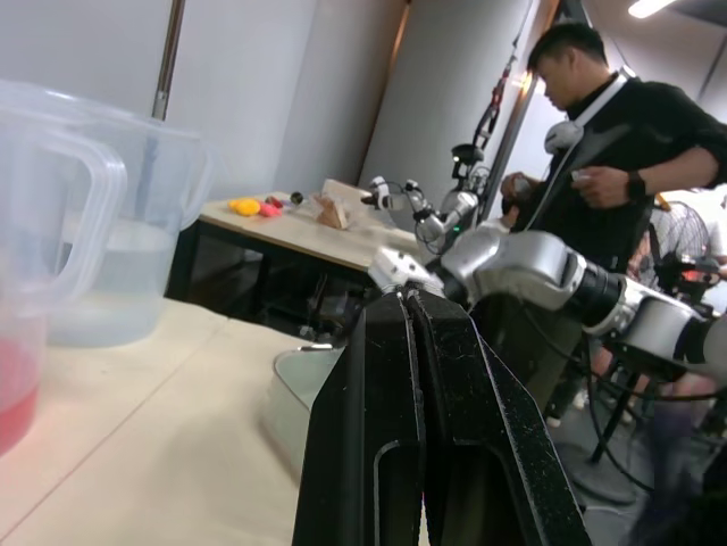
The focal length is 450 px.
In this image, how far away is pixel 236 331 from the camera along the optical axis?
0.667m

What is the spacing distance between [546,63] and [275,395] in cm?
106.3

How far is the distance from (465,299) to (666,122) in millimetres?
838

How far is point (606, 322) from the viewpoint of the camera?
1.384 ft

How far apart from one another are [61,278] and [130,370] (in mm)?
219

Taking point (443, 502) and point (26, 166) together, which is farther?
point (26, 166)

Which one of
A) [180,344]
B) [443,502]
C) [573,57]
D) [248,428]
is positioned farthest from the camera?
[573,57]

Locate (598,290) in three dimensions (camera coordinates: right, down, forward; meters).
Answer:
(0.219, 0.015, 0.416)

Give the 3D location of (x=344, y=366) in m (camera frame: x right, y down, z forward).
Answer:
(-0.003, 0.014, 0.071)

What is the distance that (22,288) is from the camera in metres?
0.298

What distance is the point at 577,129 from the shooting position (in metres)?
1.034

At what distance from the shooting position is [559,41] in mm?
1065

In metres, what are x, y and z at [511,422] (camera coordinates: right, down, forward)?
(0.021, 0.021, 0.063)

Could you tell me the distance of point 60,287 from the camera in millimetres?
313

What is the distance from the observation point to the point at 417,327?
0.076 meters

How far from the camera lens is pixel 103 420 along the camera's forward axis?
0.408 meters

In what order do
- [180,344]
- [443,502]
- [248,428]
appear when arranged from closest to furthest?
[443,502], [248,428], [180,344]

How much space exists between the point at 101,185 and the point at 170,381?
0.271 meters

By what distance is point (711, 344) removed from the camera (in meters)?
0.368

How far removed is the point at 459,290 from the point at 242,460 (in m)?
0.261

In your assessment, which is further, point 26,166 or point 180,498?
point 180,498

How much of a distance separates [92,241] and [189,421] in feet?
0.711

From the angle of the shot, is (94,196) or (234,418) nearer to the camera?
(94,196)
